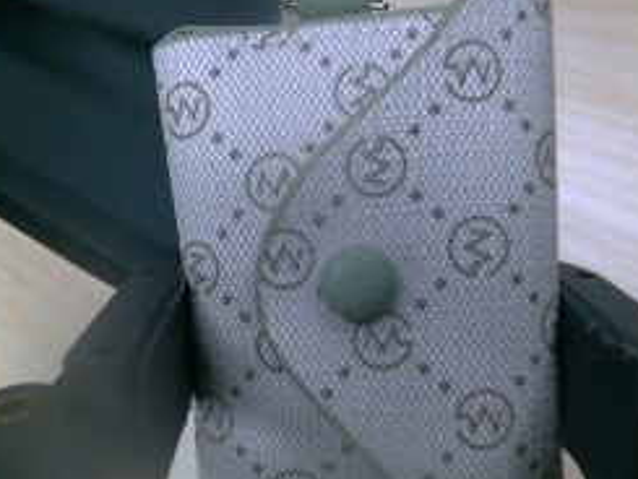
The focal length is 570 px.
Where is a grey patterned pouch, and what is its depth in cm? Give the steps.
Location: (360, 126)
Edges: (189, 277), (556, 262)
Size in the image = √((556 − 189)² + (277 − 262)²) = 367 px
Physical size ≈ 5.1 cm
Distance from the camera = focal length × physical size ÷ size in the image = 570 × 5.1 ÷ 367 = 7.9 cm
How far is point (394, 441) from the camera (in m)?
0.079
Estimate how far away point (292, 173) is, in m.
0.076
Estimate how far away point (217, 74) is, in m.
0.076
